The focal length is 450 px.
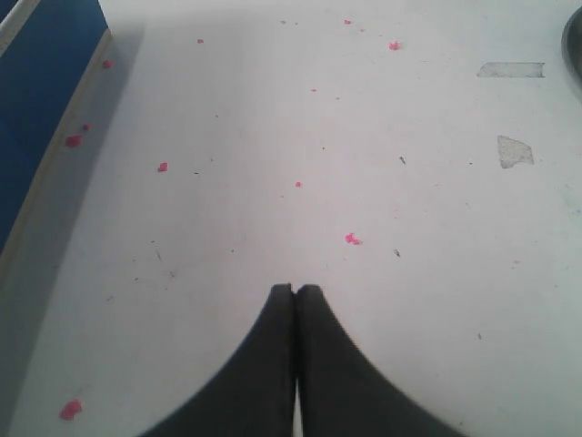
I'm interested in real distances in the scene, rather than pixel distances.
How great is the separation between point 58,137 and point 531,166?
1.053ft

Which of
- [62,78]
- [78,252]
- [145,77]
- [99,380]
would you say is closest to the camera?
[99,380]

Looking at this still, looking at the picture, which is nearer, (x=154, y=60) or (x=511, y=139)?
(x=511, y=139)

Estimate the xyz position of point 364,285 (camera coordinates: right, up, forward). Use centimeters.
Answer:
(3.9, -4.5, 23.4)

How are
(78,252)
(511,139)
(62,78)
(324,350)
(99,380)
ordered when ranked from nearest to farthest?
(324,350)
(99,380)
(78,252)
(511,139)
(62,78)

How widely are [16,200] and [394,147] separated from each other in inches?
9.46

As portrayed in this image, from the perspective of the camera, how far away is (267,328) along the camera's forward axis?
9.2cm

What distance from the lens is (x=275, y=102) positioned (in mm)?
341

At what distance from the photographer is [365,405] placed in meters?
0.066

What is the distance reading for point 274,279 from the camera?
9.40 inches

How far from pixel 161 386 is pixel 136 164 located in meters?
0.154

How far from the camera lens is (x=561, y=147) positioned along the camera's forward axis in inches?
11.58

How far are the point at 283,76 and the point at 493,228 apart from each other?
19.9 centimetres

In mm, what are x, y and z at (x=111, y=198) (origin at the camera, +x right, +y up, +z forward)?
(-113, 0, 285)

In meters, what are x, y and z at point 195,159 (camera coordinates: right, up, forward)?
(-0.064, 0.026, 0.304)

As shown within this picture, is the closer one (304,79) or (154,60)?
(304,79)

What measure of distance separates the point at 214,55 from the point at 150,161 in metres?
0.134

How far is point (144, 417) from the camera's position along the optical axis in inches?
7.76

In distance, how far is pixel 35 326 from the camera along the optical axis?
0.750ft

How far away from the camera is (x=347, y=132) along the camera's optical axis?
314 mm

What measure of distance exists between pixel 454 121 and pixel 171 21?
283mm

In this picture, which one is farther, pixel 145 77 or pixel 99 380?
pixel 145 77

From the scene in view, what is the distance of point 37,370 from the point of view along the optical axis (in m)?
0.213
